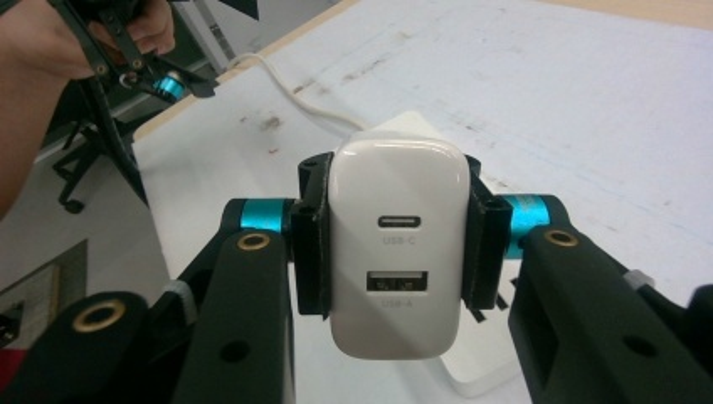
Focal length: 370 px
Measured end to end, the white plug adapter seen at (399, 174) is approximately 2 in.
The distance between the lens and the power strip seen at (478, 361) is 7 in.
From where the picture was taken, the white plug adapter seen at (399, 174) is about 3 in away.
